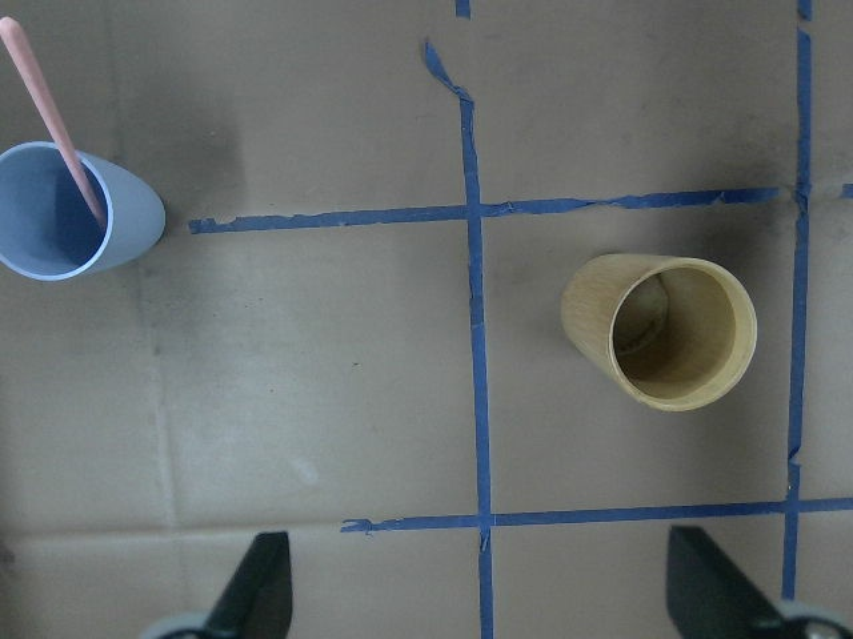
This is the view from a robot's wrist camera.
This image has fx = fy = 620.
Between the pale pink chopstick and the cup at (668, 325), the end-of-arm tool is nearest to the pale pink chopstick.
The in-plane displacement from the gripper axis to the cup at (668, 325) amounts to 15.7 cm right and 2.8 cm up.
